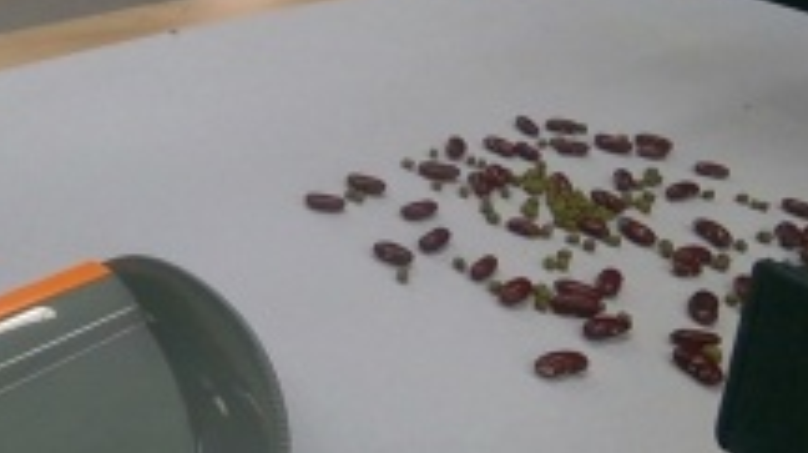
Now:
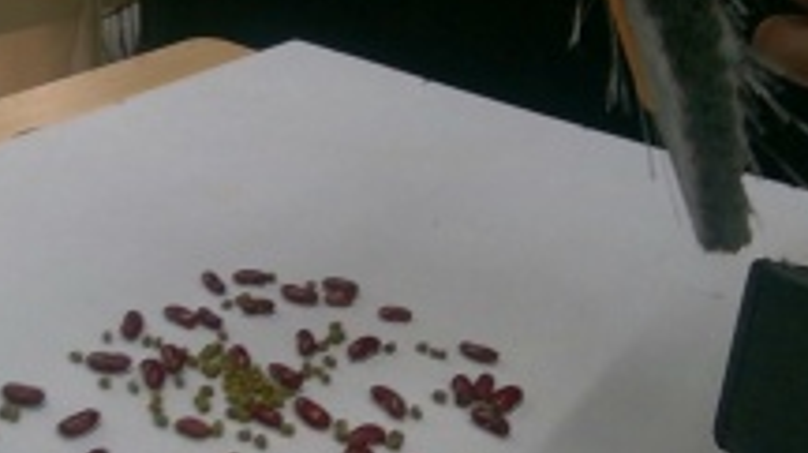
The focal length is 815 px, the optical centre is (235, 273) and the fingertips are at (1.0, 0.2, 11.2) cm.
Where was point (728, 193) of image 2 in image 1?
out of view
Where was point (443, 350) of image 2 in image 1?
[764, 202]
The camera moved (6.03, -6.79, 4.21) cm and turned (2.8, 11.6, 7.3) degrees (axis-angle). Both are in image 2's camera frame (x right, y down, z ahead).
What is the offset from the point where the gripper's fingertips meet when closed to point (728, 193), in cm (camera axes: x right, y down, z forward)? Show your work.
In image 1: out of view, so can't triangulate
Depth by eye ≈ 18.0 cm
Right of the camera = (x - centre x) × depth / focal length = (728 - 235) × 18.0 / 815 = 10.9 cm
Down from the camera = (y - centre y) × depth / focal length = (193 - 273) × 18.0 / 815 = -1.8 cm
Offset = (right, down, depth) - fingertips = (10.9, -1.8, 18.0) - (1.0, 0.2, 11.2) = (9.9, -2.0, 6.8) cm
Between the fingers? no
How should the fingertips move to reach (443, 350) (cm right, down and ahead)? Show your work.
In image 1: (764, 202)
Lens distortion: small
Without the rotation = (764, 202) rotated by (-2.8, -11.6, -7.3) degrees = (544, 197)
Parallax in y = 197 - 350 = -153 px
Pixels from centre = 197 - 273 = -76 px
Depth = (focal length × move down - pixels from centre × move ahead) / parallax = (815 × (-6.79) - (-76) × 4.21) / (-153) = (-5533.85 - (-319.96)) / (-153) = -5213.89 / (-153) = 34.1 cm
Right of the camera = (x - centre x) × depth / focal length = (443 - 235) × 34.1 / 815 = 8.7 cm
Down from the camera = (y - centre y) × depth / focal length = (350 - 273) × 34.1 / 815 = 3.2 cm
Offset = (right, down, depth) - fingertips = (8.7, 3.2, 34.1) - (1.0, 0.2, 11.2) = (7.7, 3.0, 22.9) cm
Between the fingers? no
